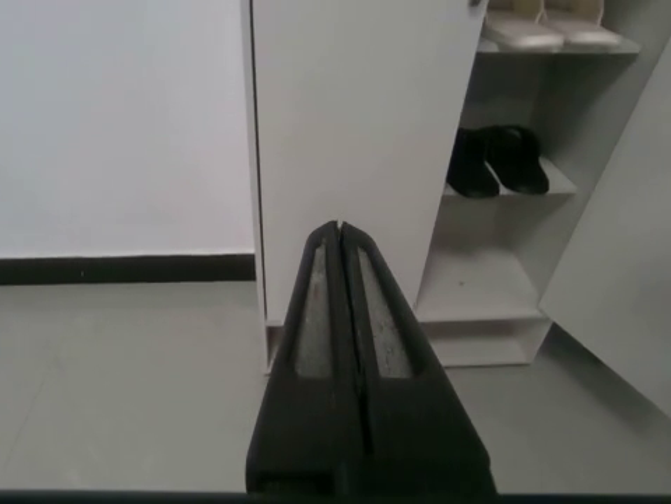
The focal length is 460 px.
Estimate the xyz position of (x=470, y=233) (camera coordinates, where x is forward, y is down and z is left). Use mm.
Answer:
(1046, -42, -299)

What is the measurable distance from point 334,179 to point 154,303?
0.60 meters

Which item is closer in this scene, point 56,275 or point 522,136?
point 522,136

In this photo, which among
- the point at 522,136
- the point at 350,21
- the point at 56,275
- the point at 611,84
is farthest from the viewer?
the point at 56,275

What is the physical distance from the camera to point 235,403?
0.85m

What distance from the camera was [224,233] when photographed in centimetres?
101.2

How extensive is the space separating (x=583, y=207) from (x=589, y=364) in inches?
15.90

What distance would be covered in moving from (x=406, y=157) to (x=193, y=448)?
615 mm

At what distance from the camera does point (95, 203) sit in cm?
92.3

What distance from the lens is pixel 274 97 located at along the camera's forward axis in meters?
0.54

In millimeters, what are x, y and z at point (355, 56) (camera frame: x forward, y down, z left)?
(530, -225, -22)

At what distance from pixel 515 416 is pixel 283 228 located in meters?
0.59

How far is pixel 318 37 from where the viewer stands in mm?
508

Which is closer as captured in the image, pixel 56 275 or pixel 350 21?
pixel 350 21

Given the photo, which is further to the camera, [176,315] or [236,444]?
[176,315]

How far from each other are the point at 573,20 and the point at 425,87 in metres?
0.27

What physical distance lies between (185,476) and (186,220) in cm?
51.1

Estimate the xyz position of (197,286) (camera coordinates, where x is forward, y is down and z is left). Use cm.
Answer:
(104.6, 8.0, 32.6)

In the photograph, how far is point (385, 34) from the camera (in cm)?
52.1

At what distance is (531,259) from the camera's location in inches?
36.65

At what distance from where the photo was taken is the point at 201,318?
0.99 metres

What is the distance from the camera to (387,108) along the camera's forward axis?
577 millimetres

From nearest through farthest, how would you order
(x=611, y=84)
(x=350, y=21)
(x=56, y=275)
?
(x=350, y=21) → (x=611, y=84) → (x=56, y=275)
